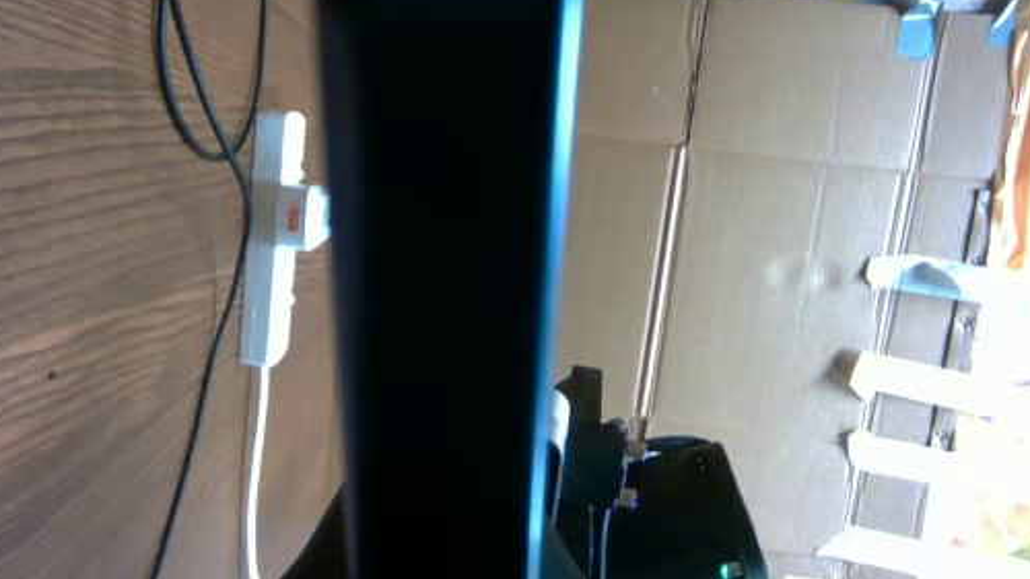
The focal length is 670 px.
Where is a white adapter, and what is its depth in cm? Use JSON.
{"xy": [289, 223], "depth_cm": 50.9}
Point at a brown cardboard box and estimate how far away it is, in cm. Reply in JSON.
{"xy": [839, 134], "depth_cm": 87.6}
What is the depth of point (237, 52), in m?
0.46
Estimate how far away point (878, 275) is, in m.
0.89
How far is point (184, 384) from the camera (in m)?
0.44
